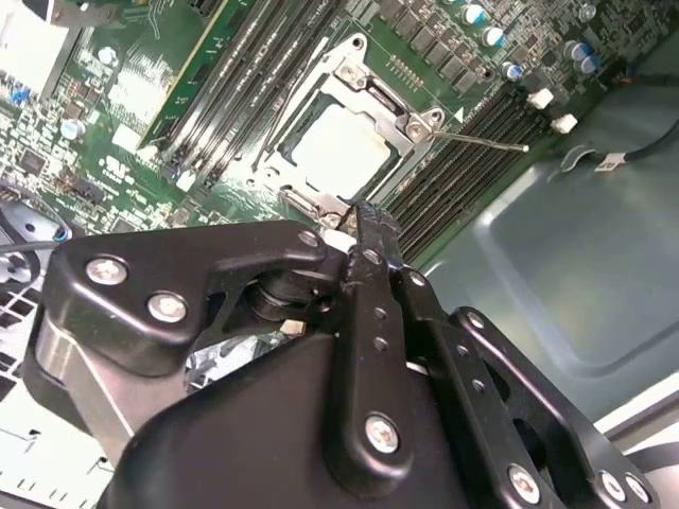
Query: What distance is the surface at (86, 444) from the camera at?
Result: 233 mm
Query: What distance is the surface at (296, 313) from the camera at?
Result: 110 mm
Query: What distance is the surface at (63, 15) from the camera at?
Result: 146 mm
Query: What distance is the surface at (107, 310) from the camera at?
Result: 64 mm
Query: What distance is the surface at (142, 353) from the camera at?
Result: 65 mm
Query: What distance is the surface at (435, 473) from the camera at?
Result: 68 mm
